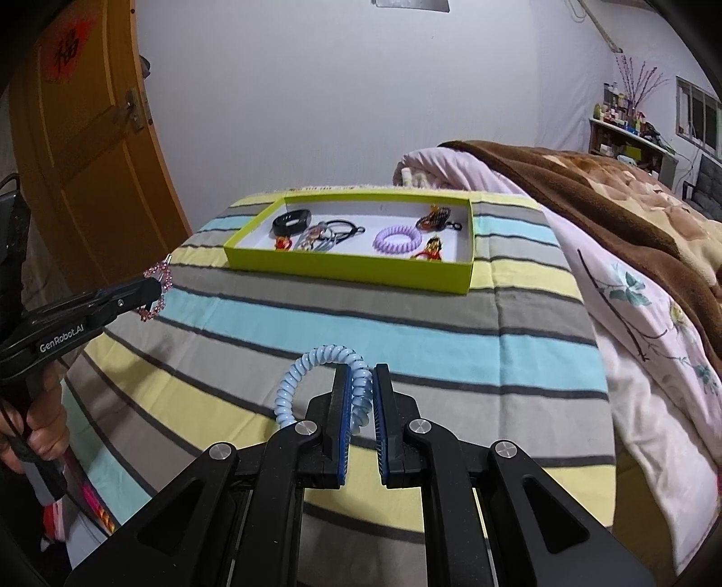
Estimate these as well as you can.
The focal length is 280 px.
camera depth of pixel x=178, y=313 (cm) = 27.4
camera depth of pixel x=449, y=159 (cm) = 57.7
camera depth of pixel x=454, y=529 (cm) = 3.8
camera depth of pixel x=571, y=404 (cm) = 14.2
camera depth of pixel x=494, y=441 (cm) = 14.1
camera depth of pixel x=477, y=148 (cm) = 57.6
